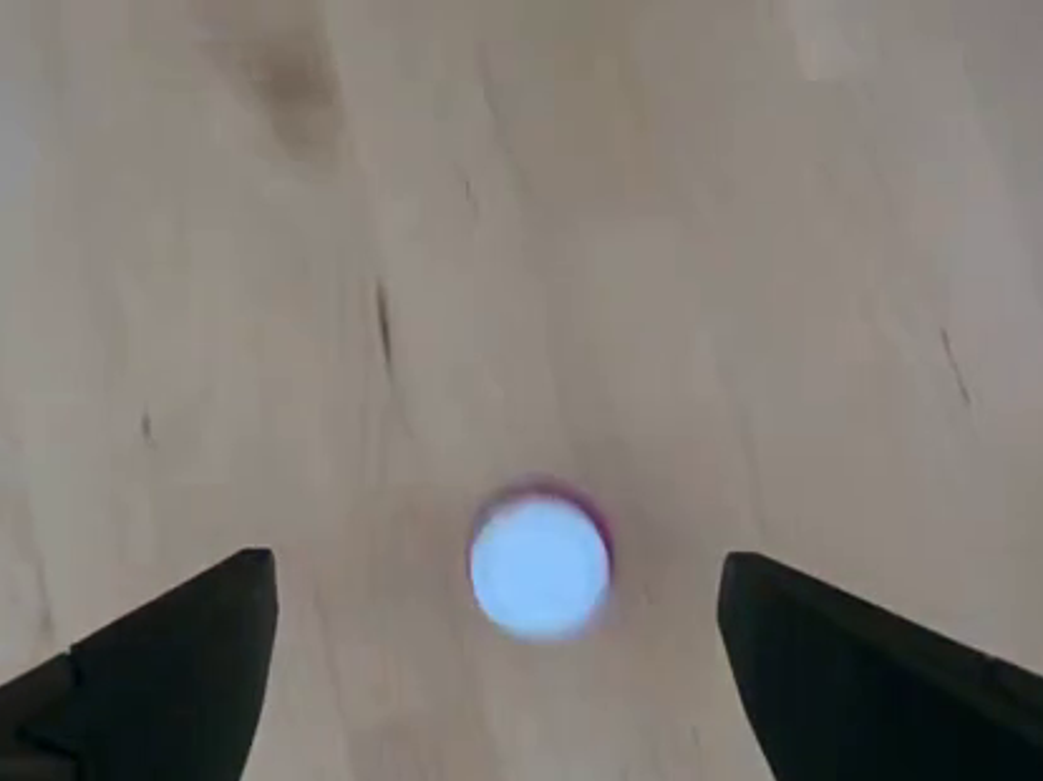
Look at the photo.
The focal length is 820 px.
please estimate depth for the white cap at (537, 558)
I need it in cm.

15.9 cm

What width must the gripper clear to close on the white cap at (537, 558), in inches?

1.1 in

